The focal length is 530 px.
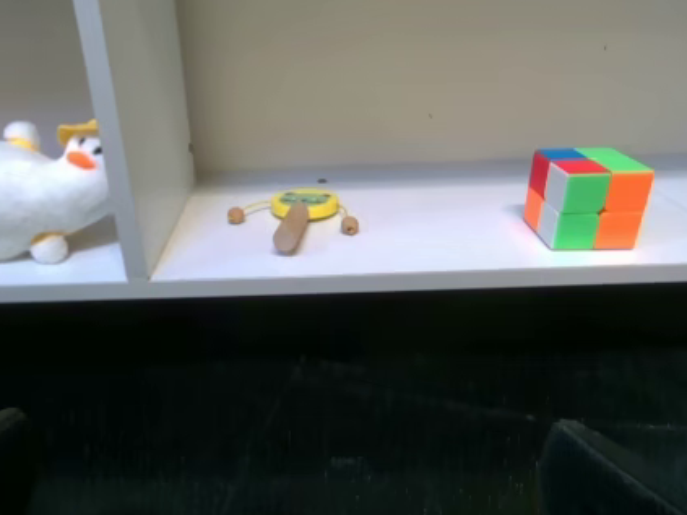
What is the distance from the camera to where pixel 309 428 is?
0.326m

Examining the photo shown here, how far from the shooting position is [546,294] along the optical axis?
46.1 cm

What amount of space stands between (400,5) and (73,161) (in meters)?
0.283

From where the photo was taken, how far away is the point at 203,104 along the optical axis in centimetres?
45.1

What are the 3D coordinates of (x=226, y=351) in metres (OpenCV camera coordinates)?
(-0.088, 0.071, 0.392)

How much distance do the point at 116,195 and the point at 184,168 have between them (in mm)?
135

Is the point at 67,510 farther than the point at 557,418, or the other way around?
the point at 557,418

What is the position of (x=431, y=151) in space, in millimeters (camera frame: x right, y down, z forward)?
(78, -96, 498)

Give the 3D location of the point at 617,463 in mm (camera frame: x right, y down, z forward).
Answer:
(40, 31, 83)

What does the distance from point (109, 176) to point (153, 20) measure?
133 millimetres

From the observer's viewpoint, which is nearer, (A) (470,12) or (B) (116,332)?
(B) (116,332)

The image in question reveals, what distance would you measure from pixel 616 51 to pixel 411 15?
178 millimetres

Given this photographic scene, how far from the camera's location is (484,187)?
1.463 ft

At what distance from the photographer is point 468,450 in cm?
31.4

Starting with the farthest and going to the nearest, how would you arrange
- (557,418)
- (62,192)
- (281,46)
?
(281,46), (557,418), (62,192)

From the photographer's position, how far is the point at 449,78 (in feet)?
1.532

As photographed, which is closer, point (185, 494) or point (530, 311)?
point (185, 494)

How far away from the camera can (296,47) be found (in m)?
0.440

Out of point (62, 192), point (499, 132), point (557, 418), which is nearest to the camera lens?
point (62, 192)

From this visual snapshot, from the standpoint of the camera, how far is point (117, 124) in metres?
0.270

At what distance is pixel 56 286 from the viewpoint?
30.6cm

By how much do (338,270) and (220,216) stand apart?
0.407ft
